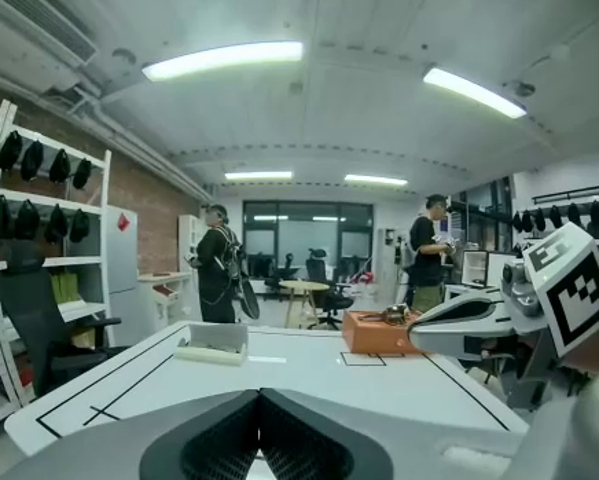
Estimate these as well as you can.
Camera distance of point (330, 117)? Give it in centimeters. I'd say 280.2 centimeters.
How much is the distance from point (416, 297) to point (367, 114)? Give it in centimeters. approx 234.0 centimeters
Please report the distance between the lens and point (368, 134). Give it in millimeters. The depth is 3158 millimeters.
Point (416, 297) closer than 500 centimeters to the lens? yes
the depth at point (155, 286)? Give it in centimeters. 227.0 centimeters from the camera.
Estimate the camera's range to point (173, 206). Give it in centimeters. It's about 383.3 centimeters away.
